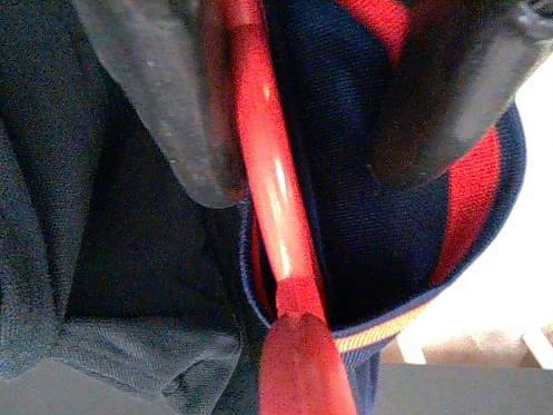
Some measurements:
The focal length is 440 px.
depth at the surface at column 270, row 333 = 0.072 meters
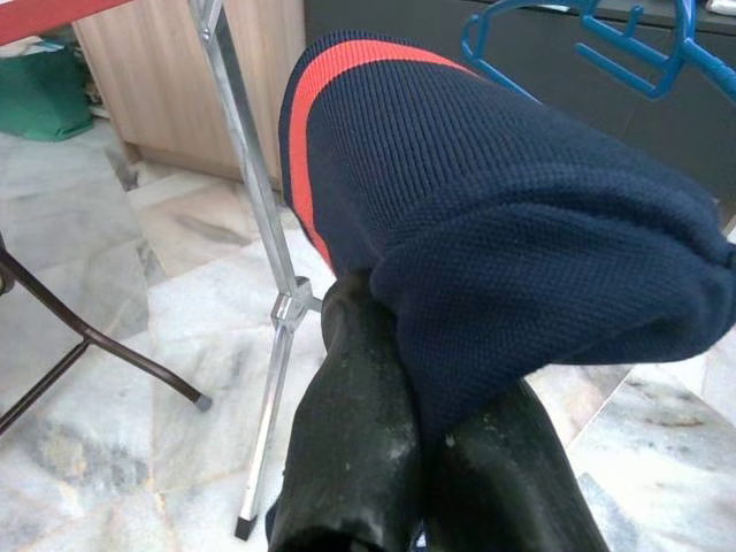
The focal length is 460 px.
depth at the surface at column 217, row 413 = 0.850 meters
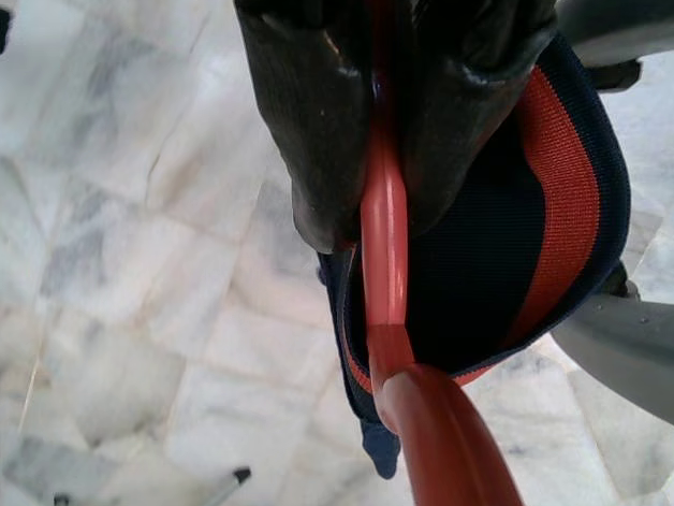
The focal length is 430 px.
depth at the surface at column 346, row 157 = 0.061 meters
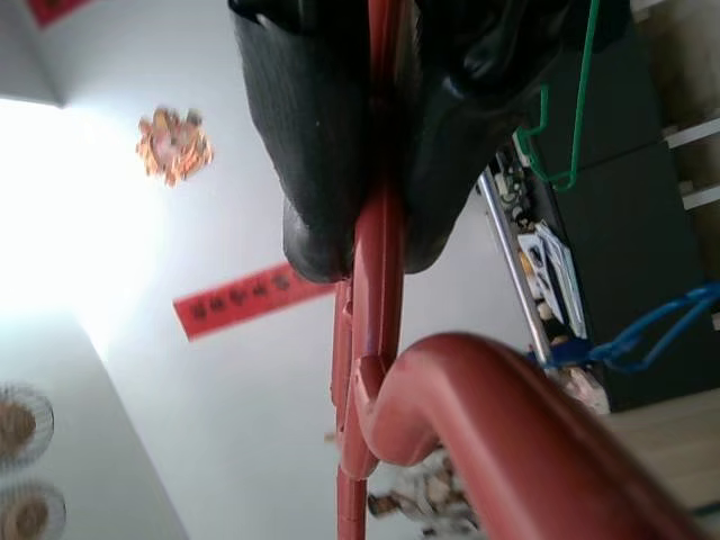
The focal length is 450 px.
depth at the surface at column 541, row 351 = 0.559 meters
